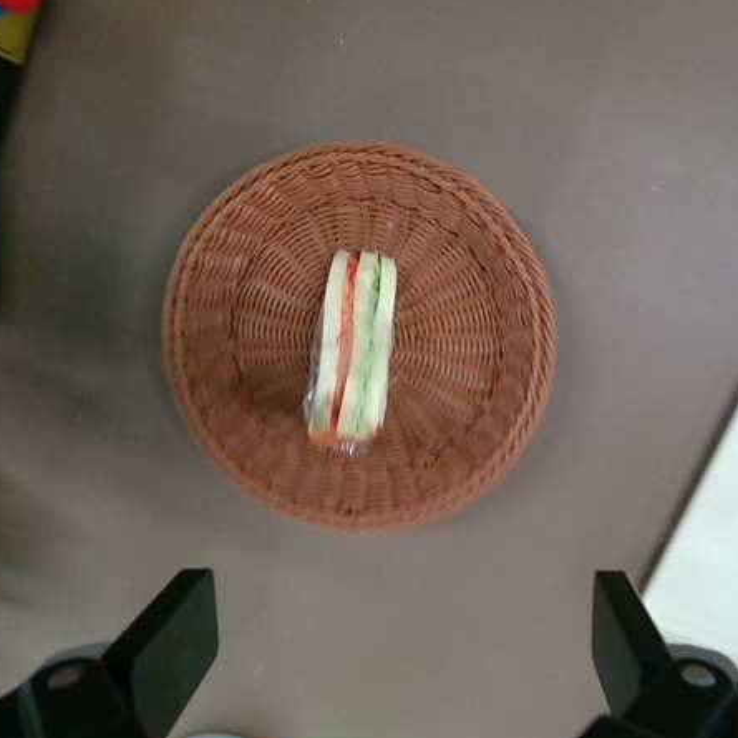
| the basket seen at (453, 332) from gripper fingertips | 14.4 inches. |
